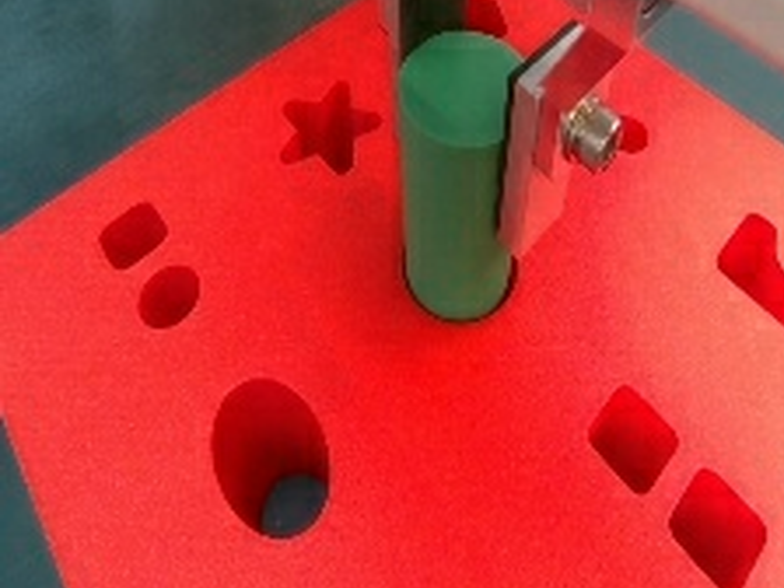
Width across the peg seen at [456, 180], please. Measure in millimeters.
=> 24 mm or so.
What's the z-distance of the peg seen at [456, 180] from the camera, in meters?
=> Somewhere near 0.126 m.
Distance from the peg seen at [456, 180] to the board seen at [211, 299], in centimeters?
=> 8.4 cm
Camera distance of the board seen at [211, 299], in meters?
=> Its depth is about 0.163 m.
